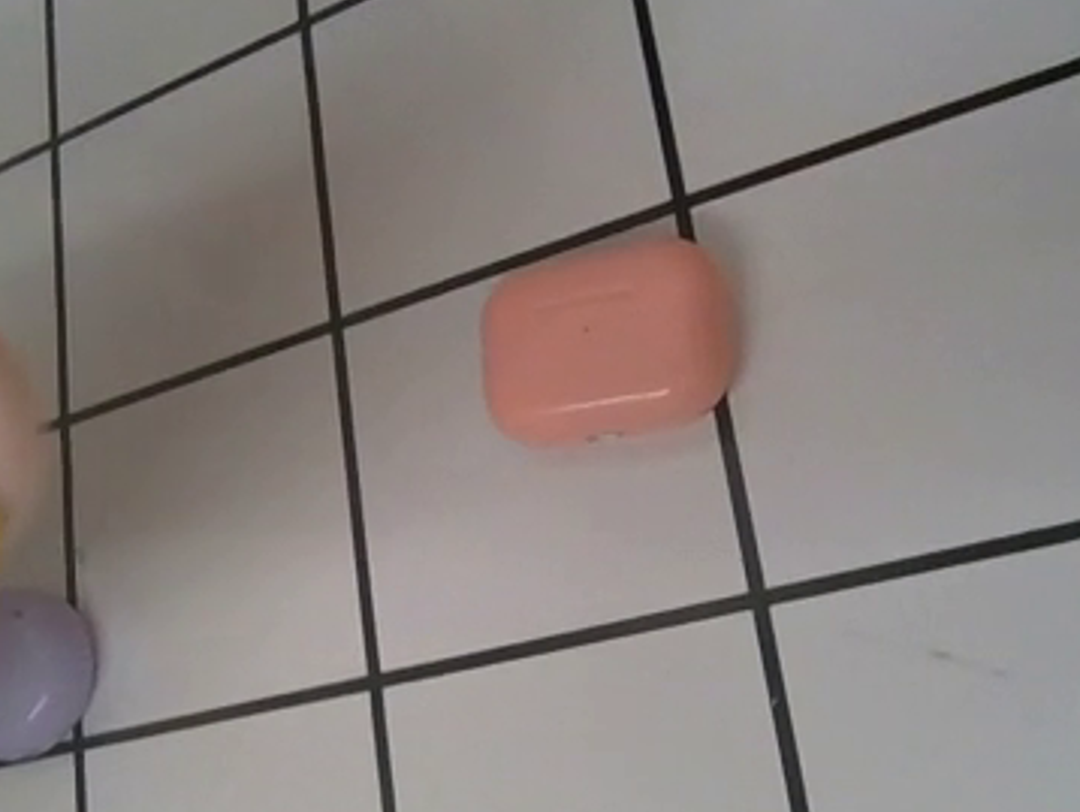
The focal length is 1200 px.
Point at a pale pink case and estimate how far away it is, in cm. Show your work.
Location: (607, 342)
Opposite edges: (483, 369), (732, 319)
Size in pixels = sqrt((732 - 483)^2 + (369 - 319)^2) = 254 px
True size: about 5.9 cm
Depth = focal length * true size / size in pixels = 1200 * 5.9 / 254 = 27.9 cm
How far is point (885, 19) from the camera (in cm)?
27.9
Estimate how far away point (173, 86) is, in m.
0.375
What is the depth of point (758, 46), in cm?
29.1
